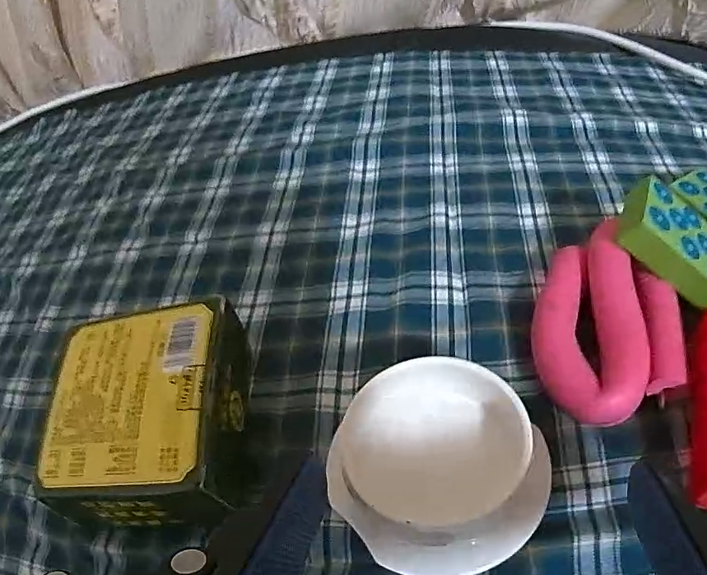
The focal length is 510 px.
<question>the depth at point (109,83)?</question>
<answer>Approximately 38.5 cm</answer>
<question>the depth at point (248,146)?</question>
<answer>Approximately 26.6 cm</answer>
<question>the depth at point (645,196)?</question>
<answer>Approximately 14.4 cm</answer>
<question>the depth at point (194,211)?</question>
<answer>Approximately 23.5 cm</answer>
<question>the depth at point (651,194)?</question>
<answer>Approximately 14.4 cm</answer>
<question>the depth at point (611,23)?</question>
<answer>Approximately 29.9 cm</answer>
